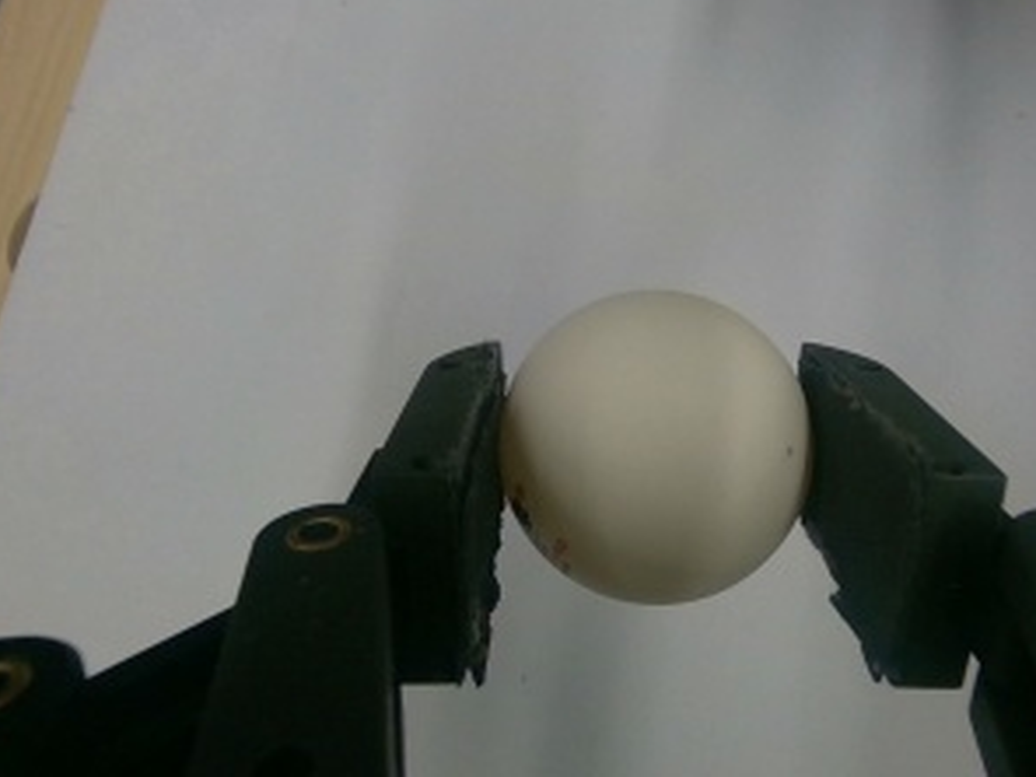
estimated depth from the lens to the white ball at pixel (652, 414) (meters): 0.077
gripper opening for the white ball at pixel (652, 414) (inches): 1.3
